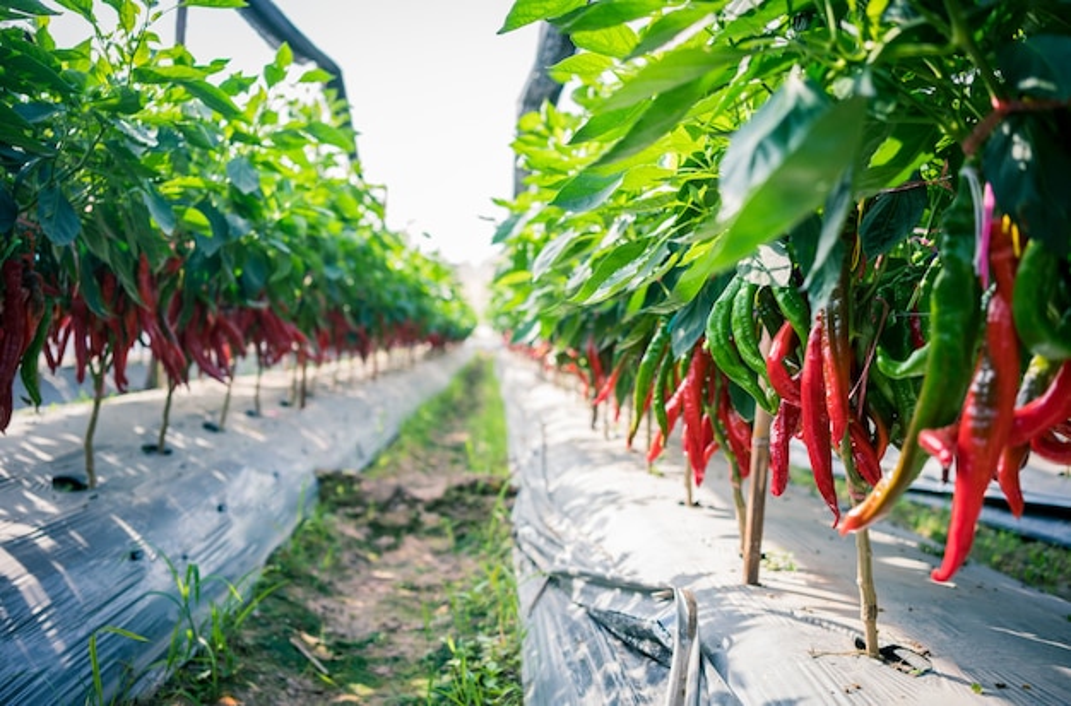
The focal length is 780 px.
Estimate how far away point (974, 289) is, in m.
0.334
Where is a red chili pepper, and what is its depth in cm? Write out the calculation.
Location: (982, 433)
Edge pixels: (945, 580), (1003, 296)
Apparent size = √((1003 − 945)² + (580 − 296)²) = 290 px
Real size ≈ 12.0 cm
Depth = focal length × real size / apparent size = 780 × 12.0 / 290 = 32.3 cm
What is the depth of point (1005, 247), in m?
0.335
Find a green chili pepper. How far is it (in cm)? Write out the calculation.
Location: (943, 356)
Edge pixels: (864, 527), (967, 182)
Apparent size = √((967 − 864)² + (527 − 182)²) = 360 px
Real size ≈ 15.3 cm
Depth = focal length × real size / apparent size = 780 × 15.3 / 360 = 33.1 cm
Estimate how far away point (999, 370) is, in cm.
32.3
